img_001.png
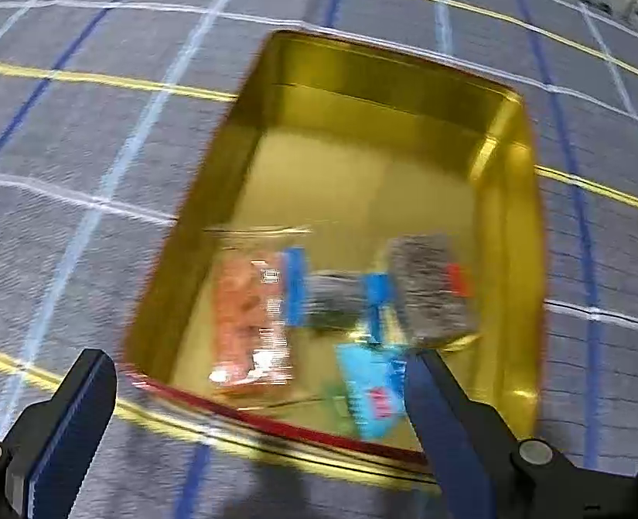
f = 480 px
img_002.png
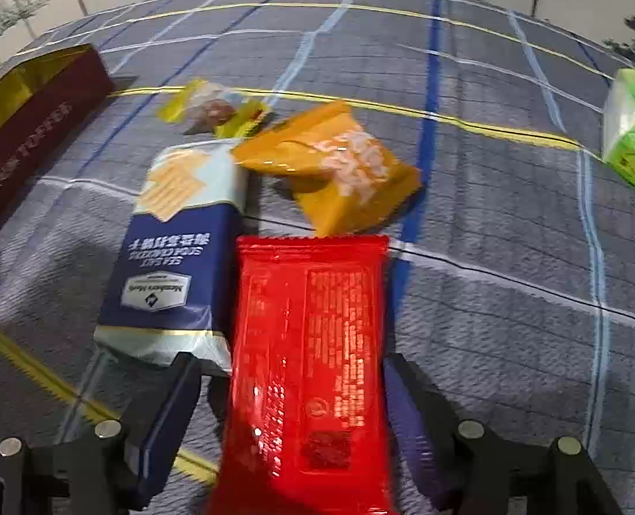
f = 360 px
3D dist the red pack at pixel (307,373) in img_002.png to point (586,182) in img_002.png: 19.2 cm
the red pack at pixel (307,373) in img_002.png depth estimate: 11.4 cm
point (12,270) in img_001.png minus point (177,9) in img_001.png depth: -14.1 cm
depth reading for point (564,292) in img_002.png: 13.5 cm
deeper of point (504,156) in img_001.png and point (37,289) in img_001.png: point (504,156) in img_001.png
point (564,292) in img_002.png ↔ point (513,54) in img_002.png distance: 26.2 cm
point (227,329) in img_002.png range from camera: 12.6 cm
